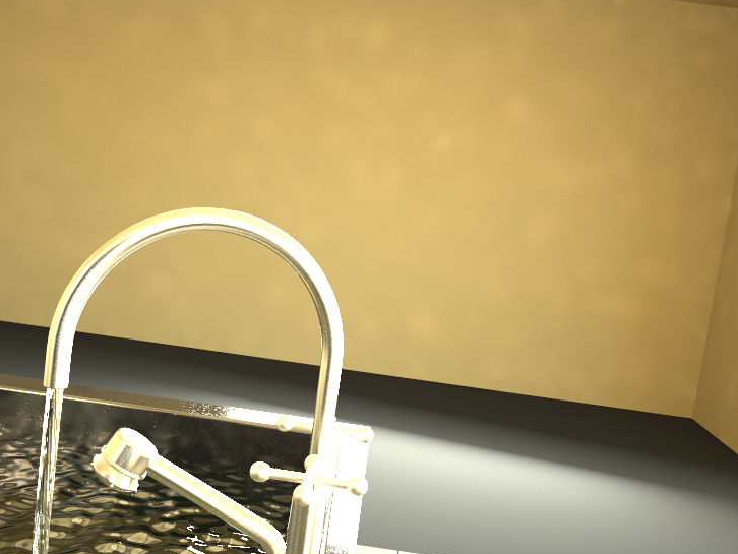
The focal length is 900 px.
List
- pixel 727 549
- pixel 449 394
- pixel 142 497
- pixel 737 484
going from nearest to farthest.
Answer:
pixel 142 497 < pixel 727 549 < pixel 737 484 < pixel 449 394

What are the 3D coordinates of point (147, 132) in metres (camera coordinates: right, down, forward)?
(-1.47, -0.96, 5.97)

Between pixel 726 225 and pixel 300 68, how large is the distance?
2.95 meters

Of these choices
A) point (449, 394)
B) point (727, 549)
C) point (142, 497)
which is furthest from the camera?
point (449, 394)

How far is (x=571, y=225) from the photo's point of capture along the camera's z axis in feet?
19.5

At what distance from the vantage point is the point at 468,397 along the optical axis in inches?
225

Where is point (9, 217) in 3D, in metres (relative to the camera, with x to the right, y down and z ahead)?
(-2.42, -0.40, 6.05)

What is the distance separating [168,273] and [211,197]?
1.96ft

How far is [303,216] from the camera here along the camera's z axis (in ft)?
19.6

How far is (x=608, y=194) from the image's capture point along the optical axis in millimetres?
5903

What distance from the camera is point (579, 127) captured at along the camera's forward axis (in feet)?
19.3

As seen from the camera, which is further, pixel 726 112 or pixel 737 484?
pixel 726 112

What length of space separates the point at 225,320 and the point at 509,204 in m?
2.05

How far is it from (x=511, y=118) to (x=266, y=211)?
1717mm

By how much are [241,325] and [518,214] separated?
1.99m

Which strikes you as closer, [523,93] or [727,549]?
[727,549]

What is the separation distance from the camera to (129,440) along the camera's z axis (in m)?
0.88

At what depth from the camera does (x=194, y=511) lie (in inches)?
62.4

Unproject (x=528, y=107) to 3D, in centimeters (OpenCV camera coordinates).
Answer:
(103, -110, 586)

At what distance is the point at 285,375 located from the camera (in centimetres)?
564

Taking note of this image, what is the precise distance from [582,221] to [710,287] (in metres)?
0.94

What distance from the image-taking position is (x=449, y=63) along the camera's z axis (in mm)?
5856
